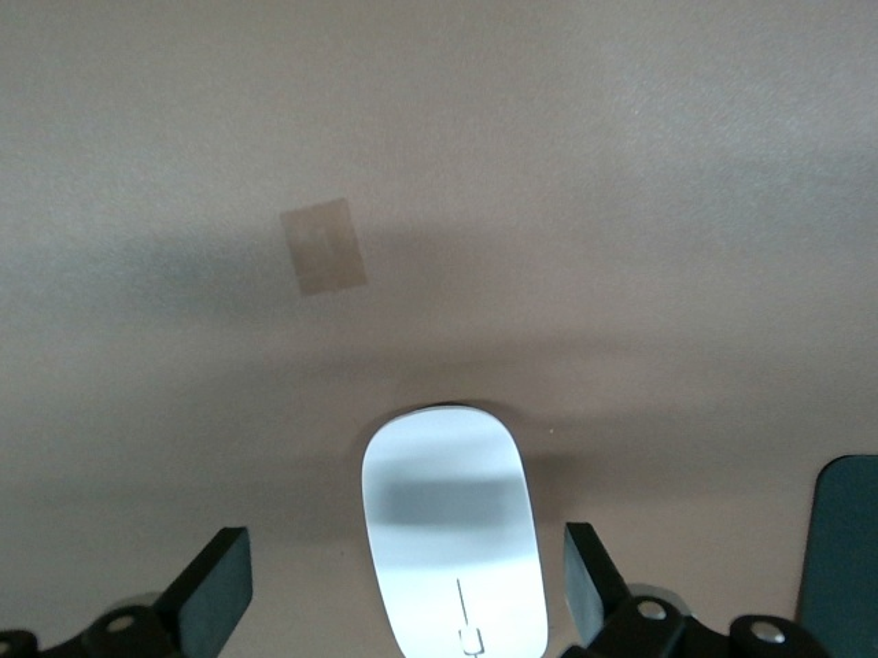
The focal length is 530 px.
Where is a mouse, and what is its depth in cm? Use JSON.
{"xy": [446, 501], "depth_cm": 18.5}
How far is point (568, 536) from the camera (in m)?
0.141
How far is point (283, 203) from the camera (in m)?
0.182
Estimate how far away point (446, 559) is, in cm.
18.8
